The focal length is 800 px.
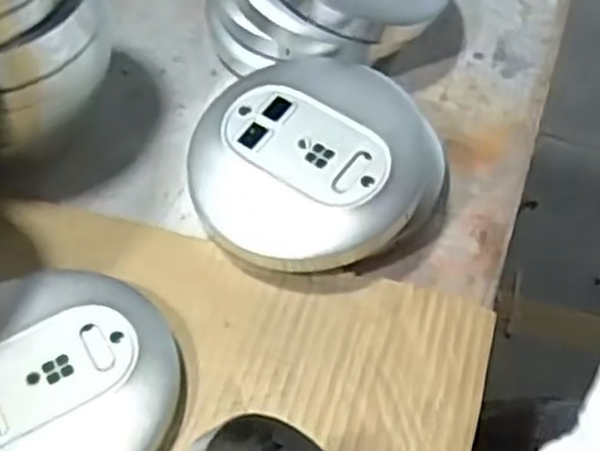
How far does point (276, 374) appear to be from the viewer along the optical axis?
418 mm

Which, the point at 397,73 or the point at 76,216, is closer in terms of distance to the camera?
the point at 76,216

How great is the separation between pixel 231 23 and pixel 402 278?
0.209m

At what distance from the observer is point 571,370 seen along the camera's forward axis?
3.728 feet

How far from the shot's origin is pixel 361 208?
1.392ft

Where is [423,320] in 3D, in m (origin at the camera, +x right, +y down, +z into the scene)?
(0.067, 0.051, 0.425)

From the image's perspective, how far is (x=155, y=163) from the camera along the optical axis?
0.506 metres

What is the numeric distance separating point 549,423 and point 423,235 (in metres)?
0.167

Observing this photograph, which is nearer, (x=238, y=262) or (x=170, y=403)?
(x=170, y=403)

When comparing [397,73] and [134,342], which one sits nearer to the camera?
[134,342]

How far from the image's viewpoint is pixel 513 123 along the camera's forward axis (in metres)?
0.518

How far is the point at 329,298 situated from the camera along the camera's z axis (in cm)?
44.1

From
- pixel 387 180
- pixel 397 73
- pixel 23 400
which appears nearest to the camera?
pixel 23 400

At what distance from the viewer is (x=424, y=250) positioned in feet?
1.508

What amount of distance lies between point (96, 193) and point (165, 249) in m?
0.065

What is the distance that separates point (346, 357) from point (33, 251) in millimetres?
194

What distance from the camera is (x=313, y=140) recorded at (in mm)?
449

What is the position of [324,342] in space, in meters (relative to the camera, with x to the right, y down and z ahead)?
(0.014, 0.063, 0.426)

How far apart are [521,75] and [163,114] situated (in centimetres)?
24.5

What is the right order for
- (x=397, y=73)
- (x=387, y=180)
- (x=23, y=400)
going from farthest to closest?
(x=397, y=73) > (x=387, y=180) > (x=23, y=400)

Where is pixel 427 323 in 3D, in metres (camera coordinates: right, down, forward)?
(0.068, 0.052, 0.425)

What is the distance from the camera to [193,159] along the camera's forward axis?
0.455m

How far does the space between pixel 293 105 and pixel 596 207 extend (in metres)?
1.009
